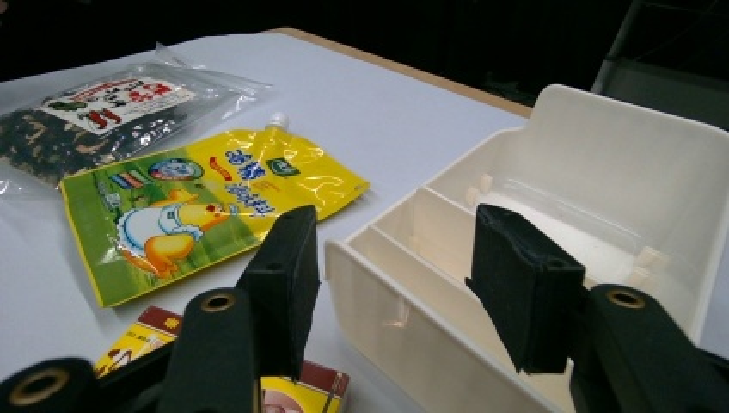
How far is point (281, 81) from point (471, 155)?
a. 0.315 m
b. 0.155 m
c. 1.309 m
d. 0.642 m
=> a.
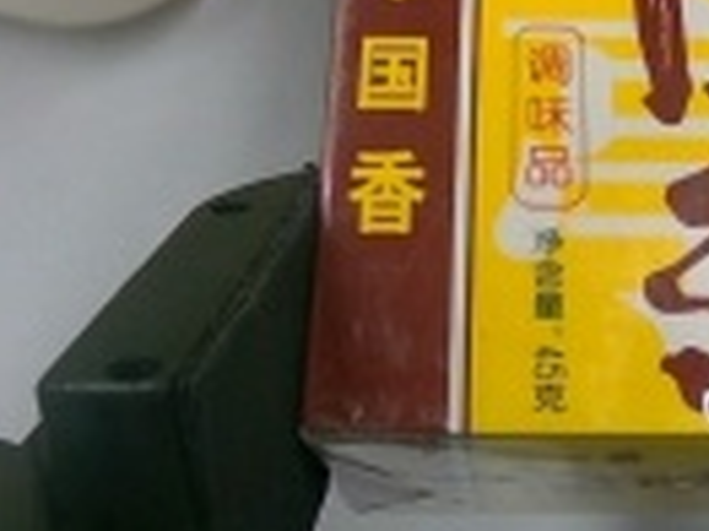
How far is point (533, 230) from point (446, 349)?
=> 0.011 m.
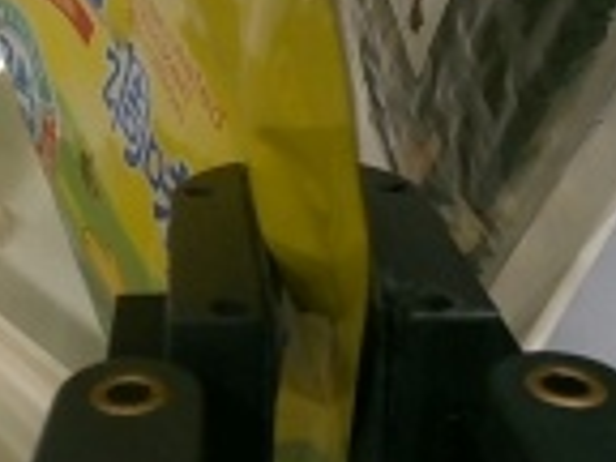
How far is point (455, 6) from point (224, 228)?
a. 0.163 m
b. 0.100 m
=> b.
